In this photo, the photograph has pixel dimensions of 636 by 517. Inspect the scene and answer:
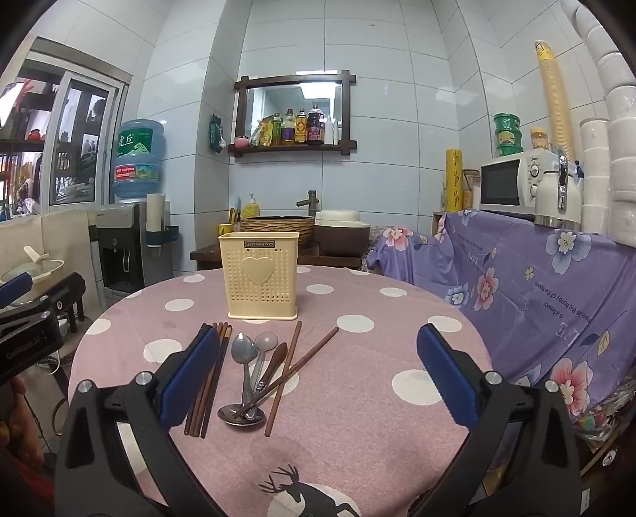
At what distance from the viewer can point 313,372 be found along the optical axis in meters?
0.29

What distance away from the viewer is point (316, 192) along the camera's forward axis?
1.43 m

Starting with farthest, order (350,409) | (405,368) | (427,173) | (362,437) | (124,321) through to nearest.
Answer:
1. (427,173)
2. (124,321)
3. (405,368)
4. (350,409)
5. (362,437)

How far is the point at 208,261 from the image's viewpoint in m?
1.09

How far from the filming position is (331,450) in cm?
17.2

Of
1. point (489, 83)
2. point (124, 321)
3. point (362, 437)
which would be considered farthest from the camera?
point (489, 83)

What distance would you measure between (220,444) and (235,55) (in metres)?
1.90

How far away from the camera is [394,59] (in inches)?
46.65

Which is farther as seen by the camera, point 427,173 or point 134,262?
point 427,173

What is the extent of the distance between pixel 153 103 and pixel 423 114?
1.66 meters

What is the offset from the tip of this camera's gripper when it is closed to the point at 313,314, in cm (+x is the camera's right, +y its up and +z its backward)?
(-0.8, -7.6, -34.1)

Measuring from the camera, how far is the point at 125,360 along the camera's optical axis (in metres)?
0.26

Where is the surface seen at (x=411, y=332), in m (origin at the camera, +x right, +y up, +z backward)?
(0.164, -0.132, -0.392)

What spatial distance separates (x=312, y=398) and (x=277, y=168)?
1380 mm

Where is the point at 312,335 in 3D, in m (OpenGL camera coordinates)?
(-0.008, -0.130, -0.393)

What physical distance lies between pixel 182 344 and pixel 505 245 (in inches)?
36.79

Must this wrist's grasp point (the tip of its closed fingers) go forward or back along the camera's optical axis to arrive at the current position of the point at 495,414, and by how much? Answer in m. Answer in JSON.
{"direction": "back", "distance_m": 0.084}

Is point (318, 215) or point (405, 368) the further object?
point (318, 215)

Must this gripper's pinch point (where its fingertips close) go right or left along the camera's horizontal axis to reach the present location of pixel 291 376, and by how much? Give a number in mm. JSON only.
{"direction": "left", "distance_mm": 34}

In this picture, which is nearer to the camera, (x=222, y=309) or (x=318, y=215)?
(x=222, y=309)

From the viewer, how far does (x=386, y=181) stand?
138.1 cm

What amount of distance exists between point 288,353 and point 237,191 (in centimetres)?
133.6

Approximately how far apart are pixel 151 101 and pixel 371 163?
1404 mm

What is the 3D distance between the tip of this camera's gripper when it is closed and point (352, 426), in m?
0.16

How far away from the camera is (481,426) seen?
4.3 cm

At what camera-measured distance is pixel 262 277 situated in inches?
16.68

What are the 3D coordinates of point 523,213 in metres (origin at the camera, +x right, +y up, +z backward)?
(0.756, 0.158, -0.650)
